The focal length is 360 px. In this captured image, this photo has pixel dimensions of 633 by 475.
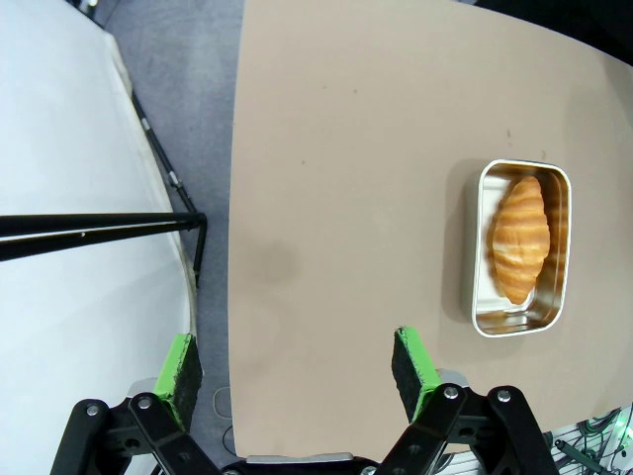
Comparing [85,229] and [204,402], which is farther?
[204,402]

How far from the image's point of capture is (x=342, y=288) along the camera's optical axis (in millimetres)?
389

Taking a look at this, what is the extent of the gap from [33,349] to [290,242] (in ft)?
1.852

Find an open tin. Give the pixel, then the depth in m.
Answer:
(509,317), 0.366 m

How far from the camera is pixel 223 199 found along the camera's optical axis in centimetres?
123.6

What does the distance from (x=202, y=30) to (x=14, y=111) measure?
0.839m

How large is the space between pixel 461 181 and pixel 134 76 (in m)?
1.327

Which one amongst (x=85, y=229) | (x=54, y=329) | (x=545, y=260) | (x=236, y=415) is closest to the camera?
(x=545, y=260)

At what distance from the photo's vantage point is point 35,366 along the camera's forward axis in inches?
20.33

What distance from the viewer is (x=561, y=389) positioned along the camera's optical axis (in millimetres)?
402

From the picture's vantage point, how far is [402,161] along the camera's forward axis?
375 mm

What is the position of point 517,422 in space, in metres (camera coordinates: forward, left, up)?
(0.079, -0.057, -0.049)

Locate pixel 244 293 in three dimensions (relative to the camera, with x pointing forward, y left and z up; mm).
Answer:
(389, 70, -53)

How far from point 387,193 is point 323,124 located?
101mm

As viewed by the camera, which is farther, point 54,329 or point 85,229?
point 54,329

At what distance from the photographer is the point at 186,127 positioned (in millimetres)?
1212

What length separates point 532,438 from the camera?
0.072 meters

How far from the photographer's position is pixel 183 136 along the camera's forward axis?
121.6 cm
